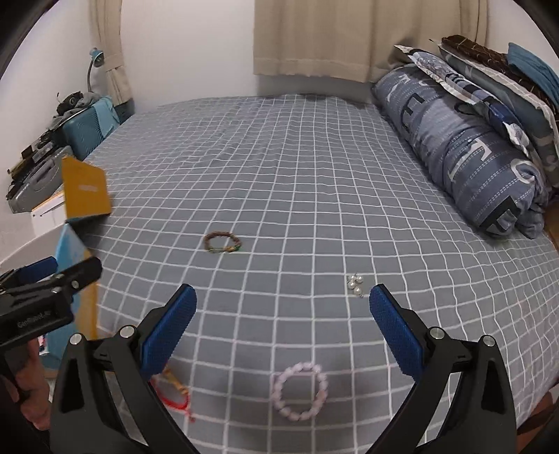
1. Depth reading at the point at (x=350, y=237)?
37.3cm
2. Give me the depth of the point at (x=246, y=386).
20.1cm
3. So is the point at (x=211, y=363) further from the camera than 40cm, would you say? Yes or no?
No
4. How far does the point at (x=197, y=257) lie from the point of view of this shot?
33.7cm
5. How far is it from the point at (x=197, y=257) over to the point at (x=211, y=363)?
17.8cm
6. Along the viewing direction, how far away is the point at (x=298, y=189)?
48.9cm
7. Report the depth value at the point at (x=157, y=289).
28.4cm
